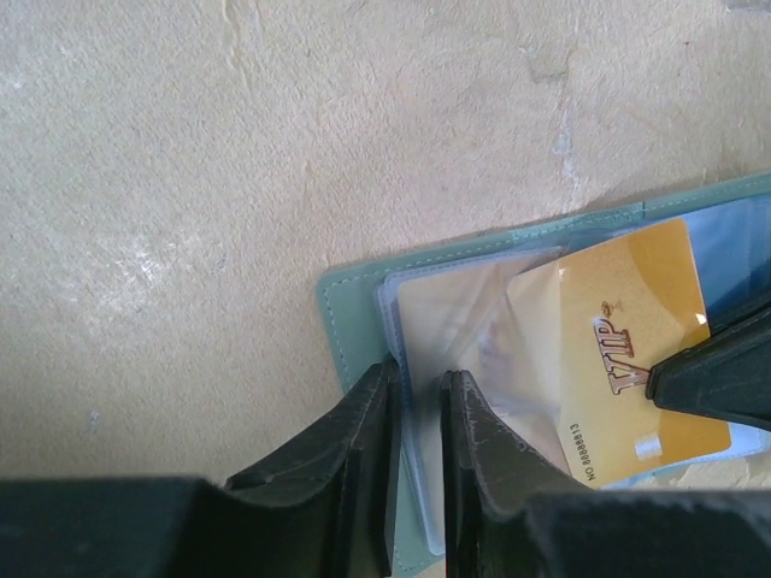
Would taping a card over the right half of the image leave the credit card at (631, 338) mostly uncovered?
no
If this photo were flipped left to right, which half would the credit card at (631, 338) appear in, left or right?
left
